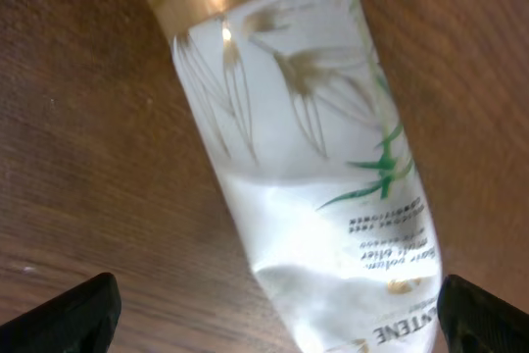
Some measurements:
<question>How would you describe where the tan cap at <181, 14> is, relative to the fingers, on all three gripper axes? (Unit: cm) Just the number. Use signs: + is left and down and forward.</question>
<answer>[+3.1, -7.6, +4.4]</answer>
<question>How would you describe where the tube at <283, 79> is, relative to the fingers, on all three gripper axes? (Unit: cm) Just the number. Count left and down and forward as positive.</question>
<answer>[-0.3, -5.6, +3.9]</answer>
